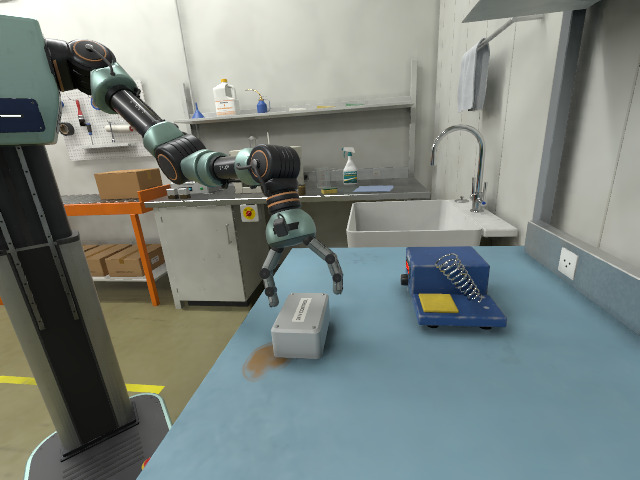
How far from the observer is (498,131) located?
4.100ft

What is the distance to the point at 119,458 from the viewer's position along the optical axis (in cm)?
101.8

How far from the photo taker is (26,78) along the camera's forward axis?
2.176 feet

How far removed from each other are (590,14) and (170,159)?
40.21 inches

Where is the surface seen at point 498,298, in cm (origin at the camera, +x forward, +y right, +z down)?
(65.0, 37.0, 12.1)

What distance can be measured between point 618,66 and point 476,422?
0.77 meters

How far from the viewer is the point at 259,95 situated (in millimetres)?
2565

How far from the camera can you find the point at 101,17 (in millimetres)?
2553

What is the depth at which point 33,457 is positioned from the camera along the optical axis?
104.1 centimetres

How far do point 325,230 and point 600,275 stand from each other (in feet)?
7.57

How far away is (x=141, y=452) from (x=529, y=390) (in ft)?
3.86

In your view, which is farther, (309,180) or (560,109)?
(309,180)

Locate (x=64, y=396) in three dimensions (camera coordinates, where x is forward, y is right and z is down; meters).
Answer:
(0.992, -0.809, 0.495)

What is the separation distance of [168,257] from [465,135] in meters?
2.12

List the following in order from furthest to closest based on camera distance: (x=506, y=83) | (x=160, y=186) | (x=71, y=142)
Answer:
(x=71, y=142) → (x=160, y=186) → (x=506, y=83)

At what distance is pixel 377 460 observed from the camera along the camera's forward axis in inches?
13.43

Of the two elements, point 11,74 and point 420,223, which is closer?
point 11,74

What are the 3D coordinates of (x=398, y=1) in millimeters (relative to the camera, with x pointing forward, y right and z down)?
(2233, 560, -1700)

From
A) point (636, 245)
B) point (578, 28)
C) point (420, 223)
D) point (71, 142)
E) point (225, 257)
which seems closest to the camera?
point (636, 245)

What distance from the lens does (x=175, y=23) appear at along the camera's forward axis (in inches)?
97.94

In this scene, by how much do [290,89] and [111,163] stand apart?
6.035 ft

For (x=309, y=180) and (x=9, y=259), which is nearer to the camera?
(x=9, y=259)

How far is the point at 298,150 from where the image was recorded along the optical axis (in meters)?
2.26
